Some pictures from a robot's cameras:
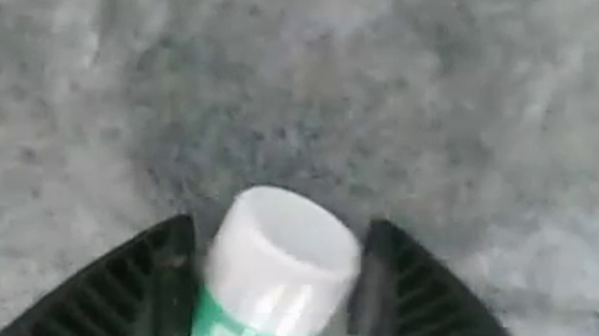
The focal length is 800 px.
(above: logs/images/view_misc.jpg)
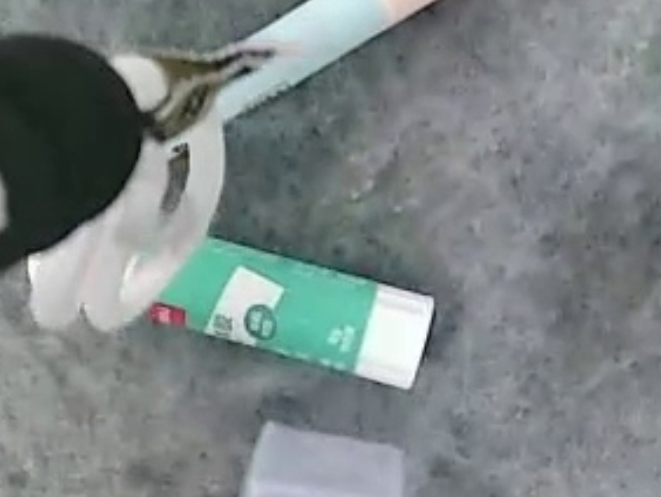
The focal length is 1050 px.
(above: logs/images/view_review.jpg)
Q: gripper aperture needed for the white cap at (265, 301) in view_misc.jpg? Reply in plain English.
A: Width-wise, the white cap at (265, 301) in view_misc.jpg comes in at 2.2 cm.
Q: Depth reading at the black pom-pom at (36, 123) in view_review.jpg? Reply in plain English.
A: The z-distance from the camera to the black pom-pom at (36, 123) in view_review.jpg is 11.8 cm.
